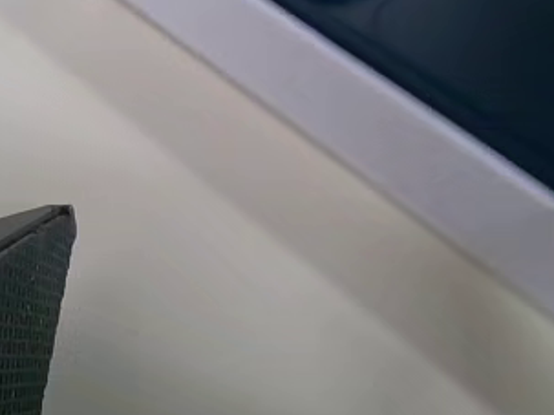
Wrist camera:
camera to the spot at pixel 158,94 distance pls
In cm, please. Approximately 14.2 cm.
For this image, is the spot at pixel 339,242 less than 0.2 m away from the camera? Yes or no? Yes.
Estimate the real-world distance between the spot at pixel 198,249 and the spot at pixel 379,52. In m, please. Approximately 0.048 m.
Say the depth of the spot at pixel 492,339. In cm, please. Approximately 12.3 cm.
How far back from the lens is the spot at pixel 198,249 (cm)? Approximately 12.2 cm.
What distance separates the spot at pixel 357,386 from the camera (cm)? Approximately 11.3 cm.
